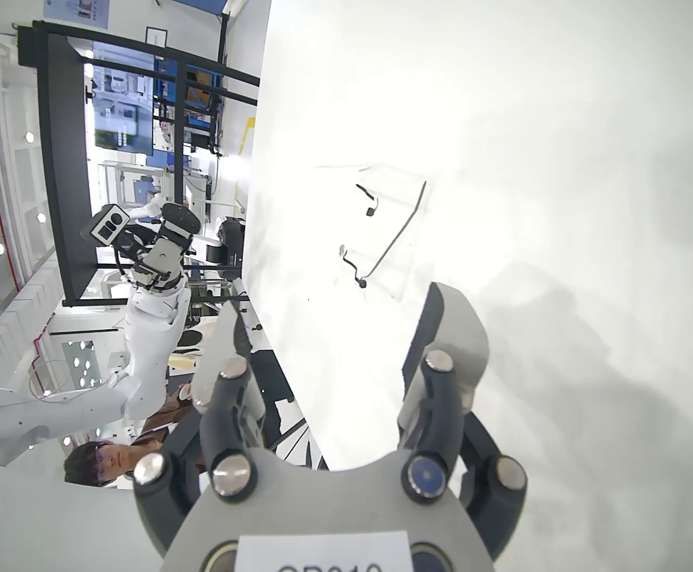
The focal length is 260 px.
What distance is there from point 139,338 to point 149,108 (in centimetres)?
337.0

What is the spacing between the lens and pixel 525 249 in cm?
12.6

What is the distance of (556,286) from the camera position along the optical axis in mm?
117

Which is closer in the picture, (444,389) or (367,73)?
(444,389)

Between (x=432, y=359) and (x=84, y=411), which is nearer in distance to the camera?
(x=432, y=359)

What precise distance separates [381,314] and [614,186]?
0.522ft

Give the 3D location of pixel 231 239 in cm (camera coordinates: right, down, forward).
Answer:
(-88.6, -35.2, 200.1)

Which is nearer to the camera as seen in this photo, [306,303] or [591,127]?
[591,127]

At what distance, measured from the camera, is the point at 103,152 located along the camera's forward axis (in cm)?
269.5

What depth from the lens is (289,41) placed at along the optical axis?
0.369 m

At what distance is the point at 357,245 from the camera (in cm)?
24.4

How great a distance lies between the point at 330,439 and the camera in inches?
11.95

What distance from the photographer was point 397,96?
0.630 ft

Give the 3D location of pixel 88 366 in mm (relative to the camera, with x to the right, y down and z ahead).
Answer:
(-3620, 1141, 3461)

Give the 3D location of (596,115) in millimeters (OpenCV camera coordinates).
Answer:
(103, -70, 98)

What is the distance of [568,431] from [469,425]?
69 millimetres

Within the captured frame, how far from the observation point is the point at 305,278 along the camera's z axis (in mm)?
345

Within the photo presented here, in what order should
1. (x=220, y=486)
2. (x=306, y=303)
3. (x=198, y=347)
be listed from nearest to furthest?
(x=220, y=486), (x=306, y=303), (x=198, y=347)

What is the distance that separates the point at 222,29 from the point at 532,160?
4.453m

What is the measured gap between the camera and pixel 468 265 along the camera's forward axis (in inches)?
6.03

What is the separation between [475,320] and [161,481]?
0.338ft

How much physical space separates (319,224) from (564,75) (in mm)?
242

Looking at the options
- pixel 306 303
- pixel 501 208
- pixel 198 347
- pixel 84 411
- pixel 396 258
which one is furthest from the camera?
pixel 198 347
